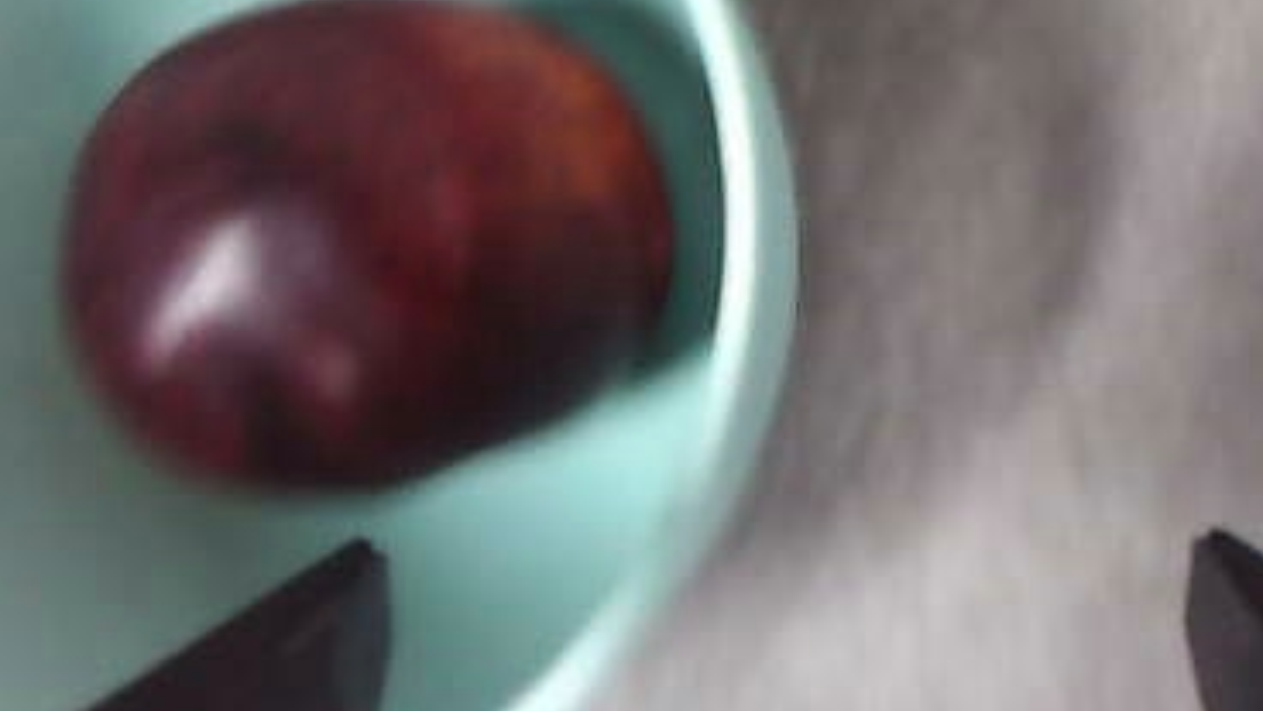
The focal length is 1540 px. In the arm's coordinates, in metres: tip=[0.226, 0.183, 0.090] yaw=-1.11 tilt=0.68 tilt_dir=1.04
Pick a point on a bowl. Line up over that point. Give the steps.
Bowl: at (97, 558)
Going straight down, the gripper lands at: (1012, 562)
Gap right in the image ~ -0.098 m
Gap up in the image ~ 0.000 m
Image right, in the arm's axes = (cos(yaw), sin(yaw)) = (cos(-1.11), sin(-1.11)) = (0.445, -0.896)
Image up, in the arm's axes = (-sin(yaw), cos(yaw)) = (0.896, 0.445)
Move = gap right * image right + gap up * image up = -0.098 * (0.445, -0.896) + 0.000 * (0.896, 0.445) = (-0.044, 0.088) m
Goal = tip + move = (0.226, 0.183) + (-0.044, 0.088) = (0.182, 0.271) m
Length of the move = sqrt((-0.044)**2 + 0.088**2) = 0.098 m
Lined up before the move (within 0.02 m)? 0.098 >= 0.02, so no
